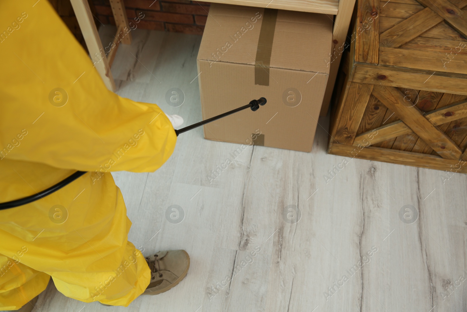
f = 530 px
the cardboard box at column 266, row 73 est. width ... 1.5 ft
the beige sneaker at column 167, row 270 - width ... 0.4 ft
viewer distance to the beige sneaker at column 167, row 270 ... 5.6 ft
